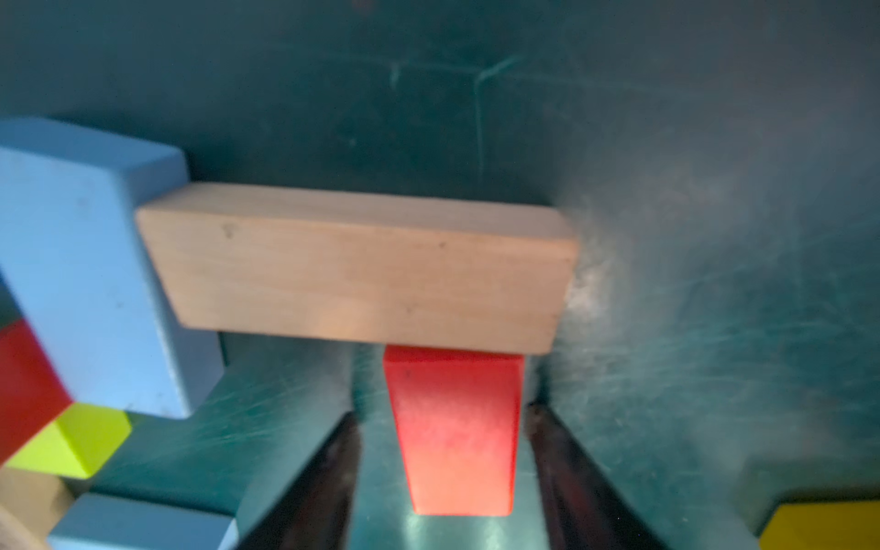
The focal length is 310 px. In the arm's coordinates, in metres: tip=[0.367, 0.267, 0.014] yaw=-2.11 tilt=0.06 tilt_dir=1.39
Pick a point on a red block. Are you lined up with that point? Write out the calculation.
Red block: pixel (453, 428)
Spot straight below the gripper: (453, 447)
Gap right in the image ≈ -0.001 m
Gap up in the image ≈ 0.023 m
Image right, in the arm's axes = (cos(yaw), sin(yaw)) = (cos(-2.11), sin(-2.11)) = (-0.513, -0.858)
Image up, in the arm's axes = (-sin(yaw), cos(yaw)) = (0.858, -0.513)
Move = gap right × image right + gap up × image up = -0.001 × (-0.513, -0.858) + 0.023 × (0.858, -0.513) = (0.020, -0.011) m
Target = tip + move = (0.367, 0.267) + (0.020, -0.011) = (0.387, 0.256) m
Distance to move = √(0.020² + (-0.011)²) = 0.023 m
Lined up (within 0.02 m)? 0.023 ≥ 0.02, so no
